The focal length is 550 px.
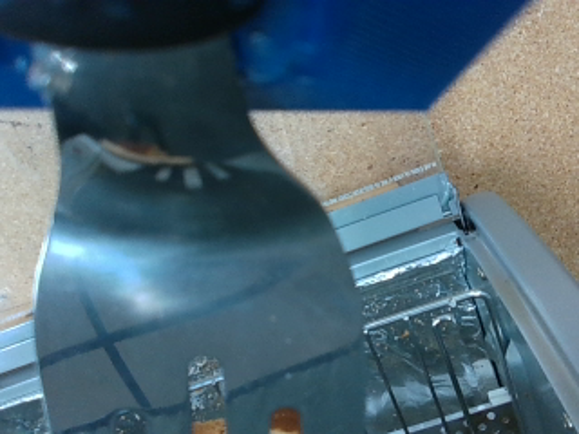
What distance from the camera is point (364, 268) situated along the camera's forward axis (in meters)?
0.284

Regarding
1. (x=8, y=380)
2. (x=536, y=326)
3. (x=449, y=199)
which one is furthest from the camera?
(x=8, y=380)

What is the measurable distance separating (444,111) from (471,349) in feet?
0.465

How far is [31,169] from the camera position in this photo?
1.153 feet

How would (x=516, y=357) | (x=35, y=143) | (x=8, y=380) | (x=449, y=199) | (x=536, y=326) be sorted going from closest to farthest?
(x=536, y=326) < (x=516, y=357) < (x=449, y=199) < (x=8, y=380) < (x=35, y=143)

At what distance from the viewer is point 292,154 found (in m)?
0.347

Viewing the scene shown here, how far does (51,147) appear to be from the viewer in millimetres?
346

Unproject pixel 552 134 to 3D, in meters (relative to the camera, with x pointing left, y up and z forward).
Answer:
(-0.157, 0.049, 0.343)

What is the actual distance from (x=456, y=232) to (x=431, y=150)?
0.086 m

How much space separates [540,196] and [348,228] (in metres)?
0.146

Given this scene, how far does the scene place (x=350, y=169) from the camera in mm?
351

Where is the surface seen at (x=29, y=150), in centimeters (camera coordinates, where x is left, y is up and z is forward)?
(16.7, 4.0, 34.7)

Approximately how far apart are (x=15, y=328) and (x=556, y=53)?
35.1 cm

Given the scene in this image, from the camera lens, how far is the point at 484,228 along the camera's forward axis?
0.256 m

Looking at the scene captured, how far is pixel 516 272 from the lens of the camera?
8.83 inches

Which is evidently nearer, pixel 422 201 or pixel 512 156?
pixel 422 201

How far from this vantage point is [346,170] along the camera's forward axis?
35.1 centimetres

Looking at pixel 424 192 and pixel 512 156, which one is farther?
pixel 512 156

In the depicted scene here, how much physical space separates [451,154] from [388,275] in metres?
0.107

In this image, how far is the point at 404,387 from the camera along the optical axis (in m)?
0.324

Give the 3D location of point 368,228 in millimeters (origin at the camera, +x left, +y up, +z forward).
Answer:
(-37, -7, 290)

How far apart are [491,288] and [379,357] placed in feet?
0.334

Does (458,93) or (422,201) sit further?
(458,93)
